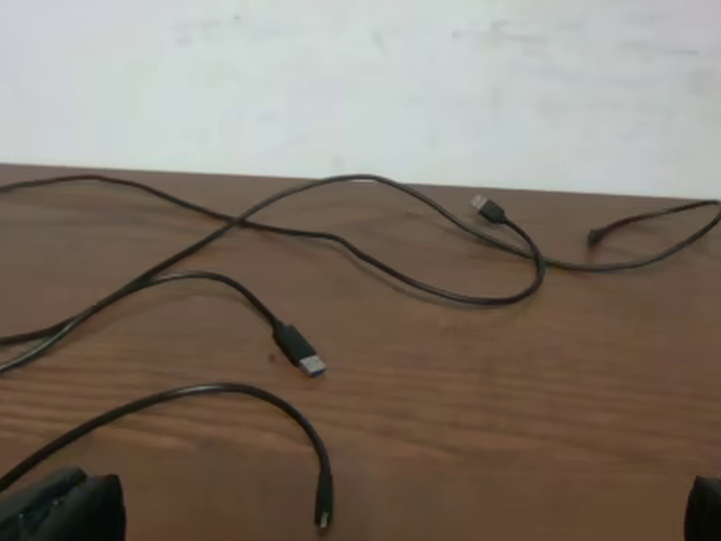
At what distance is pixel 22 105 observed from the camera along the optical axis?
61.6 cm

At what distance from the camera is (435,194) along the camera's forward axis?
1.965 ft

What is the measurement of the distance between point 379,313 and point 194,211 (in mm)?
217

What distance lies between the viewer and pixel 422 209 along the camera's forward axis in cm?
57.0

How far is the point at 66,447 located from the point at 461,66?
0.432m

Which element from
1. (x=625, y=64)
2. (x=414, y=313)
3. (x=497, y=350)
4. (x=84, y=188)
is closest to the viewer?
(x=497, y=350)

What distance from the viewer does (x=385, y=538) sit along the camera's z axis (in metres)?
0.277

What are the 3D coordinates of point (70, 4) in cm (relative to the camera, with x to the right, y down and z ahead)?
(-25.0, -23.1, 56.8)

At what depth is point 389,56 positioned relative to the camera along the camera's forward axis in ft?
1.849

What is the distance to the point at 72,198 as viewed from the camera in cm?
57.5

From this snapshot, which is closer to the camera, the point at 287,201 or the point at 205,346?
the point at 205,346

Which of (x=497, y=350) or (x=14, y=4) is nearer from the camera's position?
(x=497, y=350)

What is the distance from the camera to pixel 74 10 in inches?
22.44

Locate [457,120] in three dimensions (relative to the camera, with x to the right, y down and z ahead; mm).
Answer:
(92, -140, 585)

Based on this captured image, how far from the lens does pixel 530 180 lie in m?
0.607

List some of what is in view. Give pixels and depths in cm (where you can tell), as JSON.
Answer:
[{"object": "black cables", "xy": [366, 252]}, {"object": "pale wall", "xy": [563, 51], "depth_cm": 54.7}]

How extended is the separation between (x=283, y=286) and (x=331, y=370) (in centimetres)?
10.0

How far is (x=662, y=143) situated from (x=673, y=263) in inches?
5.74
